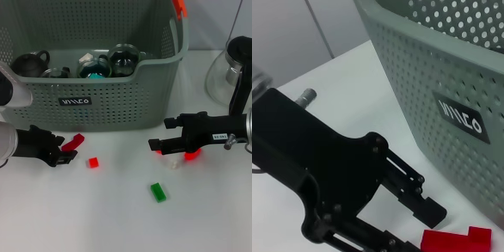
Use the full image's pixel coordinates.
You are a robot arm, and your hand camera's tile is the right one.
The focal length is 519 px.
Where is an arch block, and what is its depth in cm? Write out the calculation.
Location: (456, 243)
Endpoints: (421, 242), (491, 242)
Size in the image = 491 - 421 = 70 px
Actual size ≈ 4.8 cm
Depth = focal length * actual size / size in the image = 519 * 4.8 / 70 = 35.6 cm
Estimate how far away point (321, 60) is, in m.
0.845
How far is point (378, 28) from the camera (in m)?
0.358
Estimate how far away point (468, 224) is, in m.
0.377
